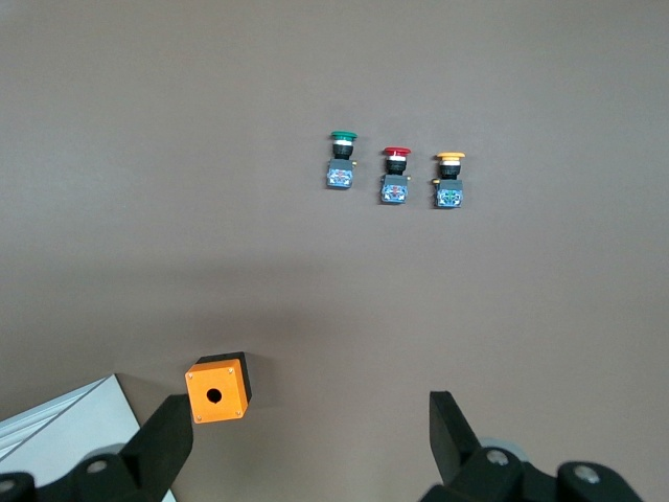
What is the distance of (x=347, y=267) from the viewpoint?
2.033 ft

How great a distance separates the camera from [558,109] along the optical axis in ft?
1.930

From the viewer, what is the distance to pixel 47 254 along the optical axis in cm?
62.0

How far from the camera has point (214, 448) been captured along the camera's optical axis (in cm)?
65.7

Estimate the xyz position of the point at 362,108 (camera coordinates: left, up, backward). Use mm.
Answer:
(-37, 211, -591)

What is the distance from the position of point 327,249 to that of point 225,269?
0.526 feet

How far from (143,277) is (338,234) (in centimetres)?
30.8

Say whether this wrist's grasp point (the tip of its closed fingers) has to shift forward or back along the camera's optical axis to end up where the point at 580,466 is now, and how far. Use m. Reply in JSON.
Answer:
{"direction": "back", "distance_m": 0.068}

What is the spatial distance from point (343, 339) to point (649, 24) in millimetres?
635

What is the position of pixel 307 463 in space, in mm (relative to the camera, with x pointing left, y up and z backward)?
(48, -346, -660)

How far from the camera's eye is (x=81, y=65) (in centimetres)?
58.7

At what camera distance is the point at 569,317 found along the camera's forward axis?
2.056 ft

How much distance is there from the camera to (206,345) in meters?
0.636

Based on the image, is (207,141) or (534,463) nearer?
(207,141)

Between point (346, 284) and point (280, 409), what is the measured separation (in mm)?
230

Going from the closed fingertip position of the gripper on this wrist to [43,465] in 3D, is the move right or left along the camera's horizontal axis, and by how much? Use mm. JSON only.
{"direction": "left", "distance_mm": 323}

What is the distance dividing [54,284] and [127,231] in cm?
14.5

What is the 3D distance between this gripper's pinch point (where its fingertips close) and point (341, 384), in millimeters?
502

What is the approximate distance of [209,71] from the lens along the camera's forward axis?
586 mm

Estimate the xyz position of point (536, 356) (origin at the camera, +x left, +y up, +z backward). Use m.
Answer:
(-0.316, -0.163, -0.635)

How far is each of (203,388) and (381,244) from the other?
334mm

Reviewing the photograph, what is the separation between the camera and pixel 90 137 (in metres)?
0.599

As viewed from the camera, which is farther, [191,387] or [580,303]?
[580,303]

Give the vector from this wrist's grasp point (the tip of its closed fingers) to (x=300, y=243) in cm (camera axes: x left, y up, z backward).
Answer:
(4.4, 7.4, -45.2)
